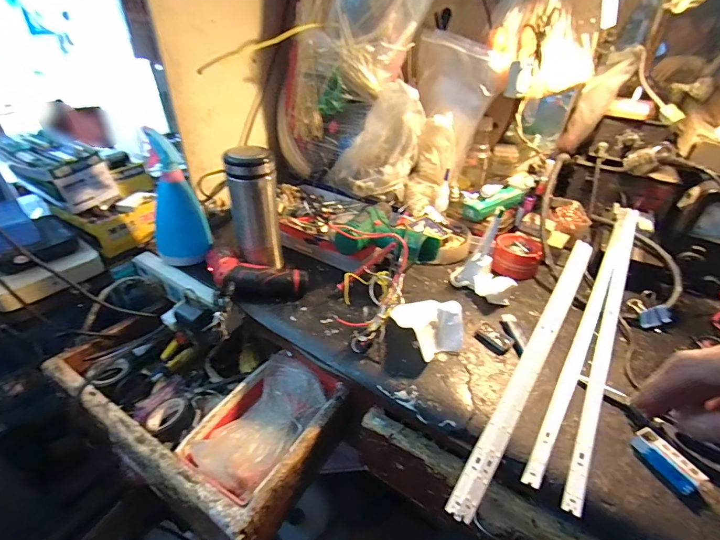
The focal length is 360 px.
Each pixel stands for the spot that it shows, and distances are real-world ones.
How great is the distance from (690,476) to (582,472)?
0.335ft

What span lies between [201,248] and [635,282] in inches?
31.80

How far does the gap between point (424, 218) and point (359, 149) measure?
198mm

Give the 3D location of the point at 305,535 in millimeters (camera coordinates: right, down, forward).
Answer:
(-119, 588, 796)

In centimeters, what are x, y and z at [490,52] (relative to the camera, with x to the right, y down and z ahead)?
(24.4, -40.6, 68.8)

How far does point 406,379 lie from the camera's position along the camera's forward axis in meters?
0.456

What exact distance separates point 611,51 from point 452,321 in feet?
2.069

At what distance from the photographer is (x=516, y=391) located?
44.5 centimetres

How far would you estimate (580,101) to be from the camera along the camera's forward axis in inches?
28.35

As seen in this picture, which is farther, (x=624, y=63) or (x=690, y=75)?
(x=690, y=75)

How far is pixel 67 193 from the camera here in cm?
56.6

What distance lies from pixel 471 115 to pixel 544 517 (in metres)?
0.686

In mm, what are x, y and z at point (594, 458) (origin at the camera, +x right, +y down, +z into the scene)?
(252, 203, 388)

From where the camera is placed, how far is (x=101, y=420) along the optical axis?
45.5cm

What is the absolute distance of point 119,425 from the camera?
0.447m

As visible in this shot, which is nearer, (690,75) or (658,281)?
(658,281)

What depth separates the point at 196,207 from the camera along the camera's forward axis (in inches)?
23.28

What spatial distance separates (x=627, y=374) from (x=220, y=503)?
52.9 centimetres

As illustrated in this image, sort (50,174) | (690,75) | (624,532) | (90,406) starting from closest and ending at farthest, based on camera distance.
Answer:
(624,532) < (90,406) < (50,174) < (690,75)

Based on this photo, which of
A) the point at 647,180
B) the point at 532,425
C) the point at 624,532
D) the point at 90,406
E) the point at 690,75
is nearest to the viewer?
the point at 624,532

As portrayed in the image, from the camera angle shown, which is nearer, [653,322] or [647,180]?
[653,322]

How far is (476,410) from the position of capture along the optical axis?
0.426 metres

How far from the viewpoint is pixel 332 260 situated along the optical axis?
0.646m
